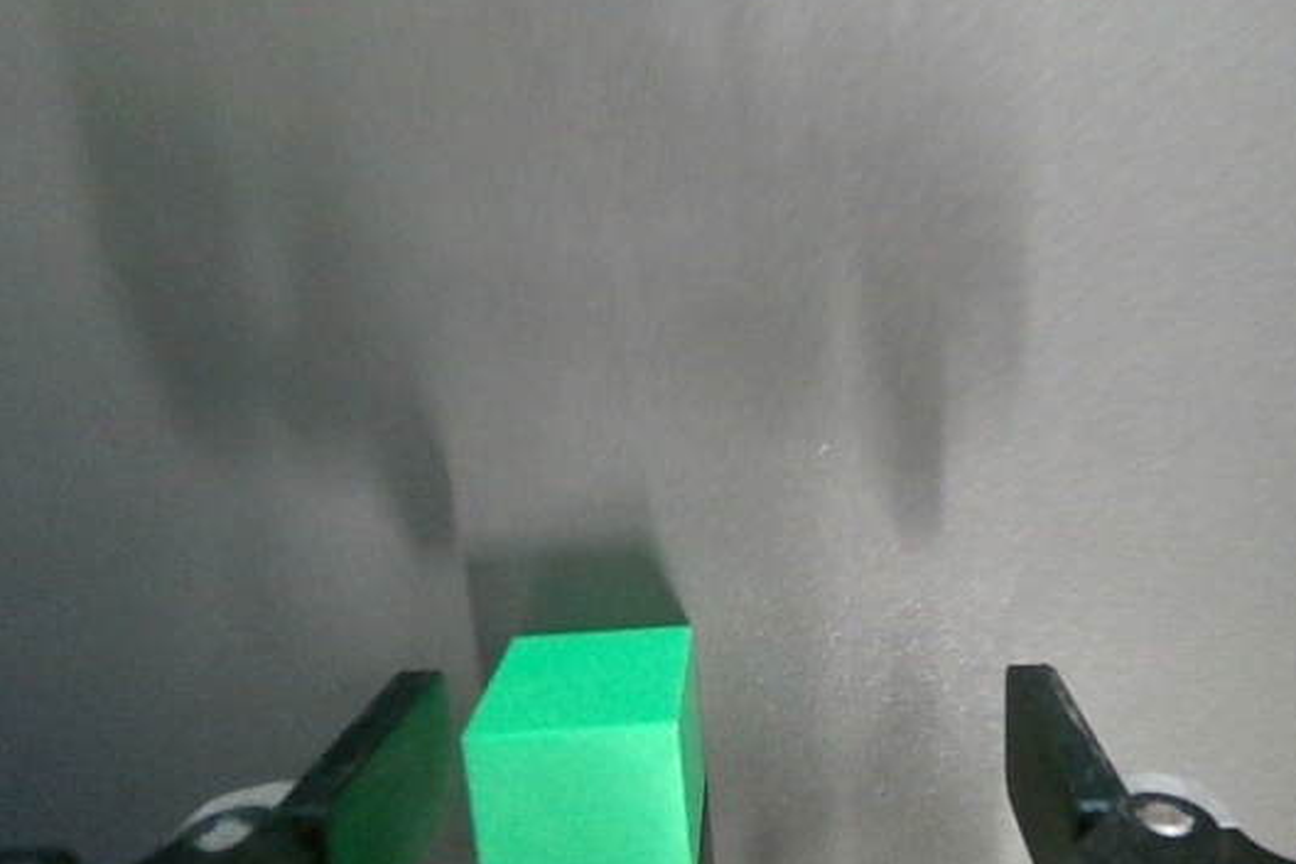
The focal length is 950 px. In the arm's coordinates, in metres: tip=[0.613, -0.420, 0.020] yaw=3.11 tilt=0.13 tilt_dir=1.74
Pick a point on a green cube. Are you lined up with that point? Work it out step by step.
Green cube: pixel (590, 771)
Spot straight below the gripper: (735, 661)
Gap right in the picture ≈ -0.021 m
Gap up in the picture ≈ 0.006 m, ignoring height (the point only appears below the landing spot because of the viewpoint)
Picture right, in the arm's axes = (cos(yaw), sin(yaw)) = (cos(3.11), sin(3.11)) = (-1.000, 0.032)
Picture up, in the arm's axes = (-sin(yaw), cos(yaw)) = (-0.032, -1.000)
Move = gap right × picture right + gap up × picture up = -0.021 × (-1.000, 0.032) + 0.006 × (-0.032, -1.000) = (0.021, -0.007) m
Goal = tip + move = (0.613, -0.420) + (0.021, -0.007) = (0.634, -0.427) m
Distance to move = √(0.021² + (-0.007)²) = 0.022 m
Lined up (within 0.02 m)? 0.022 ≥ 0.02, so no
